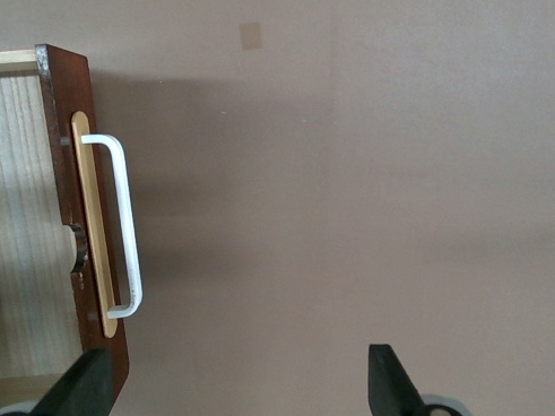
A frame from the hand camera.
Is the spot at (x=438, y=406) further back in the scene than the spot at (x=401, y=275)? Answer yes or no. No
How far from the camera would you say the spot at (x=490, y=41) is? 50.0 cm
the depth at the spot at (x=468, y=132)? 52.4 cm
